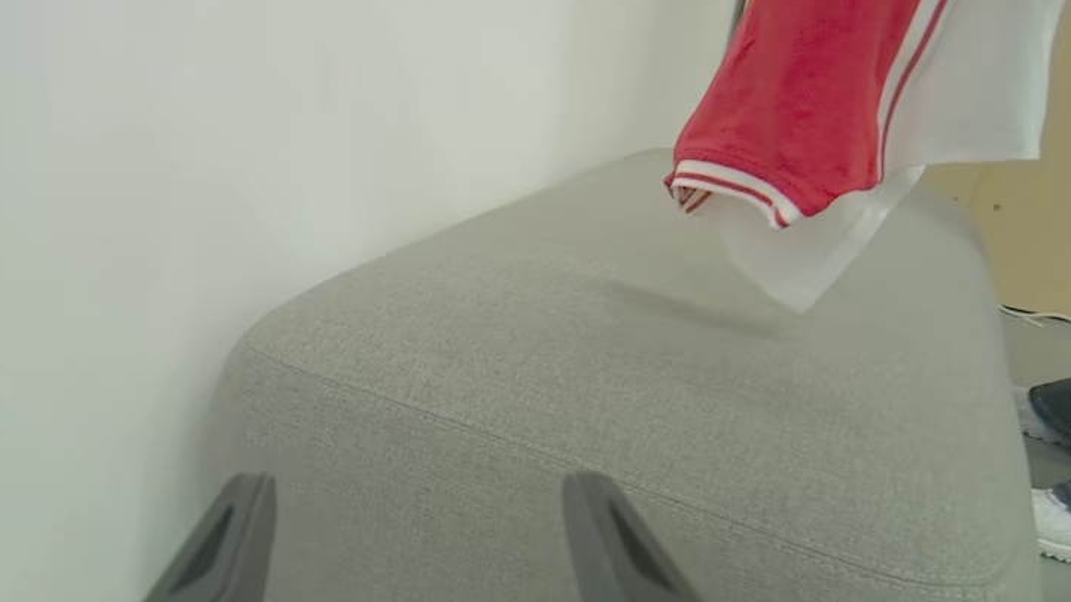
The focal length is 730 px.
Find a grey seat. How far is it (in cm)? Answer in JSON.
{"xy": [644, 397], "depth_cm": 43.5}
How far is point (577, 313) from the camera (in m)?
0.52
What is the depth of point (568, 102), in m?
1.04
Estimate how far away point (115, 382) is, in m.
0.54
